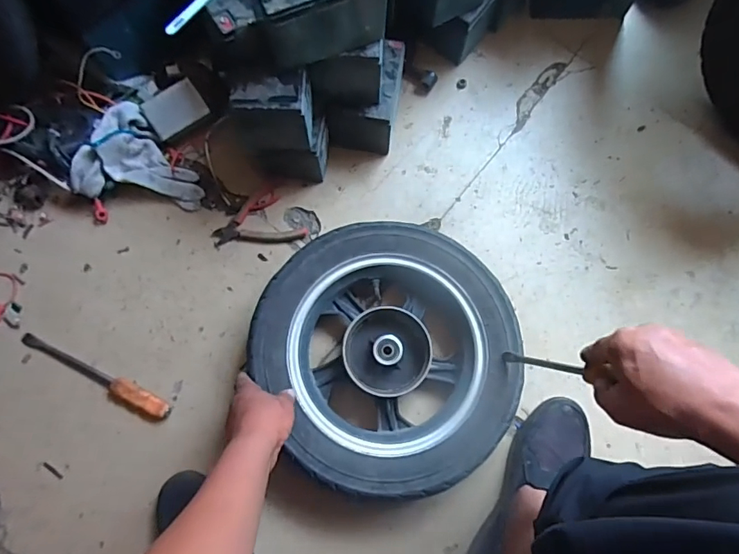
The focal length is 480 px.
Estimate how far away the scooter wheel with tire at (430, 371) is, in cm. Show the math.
Endpoints: (245, 366), (524, 366)
True size ≈ 39.0 cm
Size in pixels = 524 - 245 = 279 px
Depth = focal length * true size / size in pixels = 480 * 39.0 / 279 = 67.1 cm
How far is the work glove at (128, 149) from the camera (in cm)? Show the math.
Endpoints: (69, 175), (199, 176)
True size ≈ 21.0 cm
Size in pixels = sqrt((199 - 69)^2 + (176 - 175)^2) = 130 px
Depth = focal length * true size / size in pixels = 480 * 21.0 / 130 = 77.5 cm
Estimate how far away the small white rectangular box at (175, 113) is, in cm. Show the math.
Endpoints: (151, 125), (200, 94)
True size ≈ 9.2 cm
Size in pixels = sqrt((200 - 151)^2 + (125 - 94)^2) = 58 px
Depth = focal length * true size / size in pixels = 480 * 9.2 / 58 = 76.1 cm
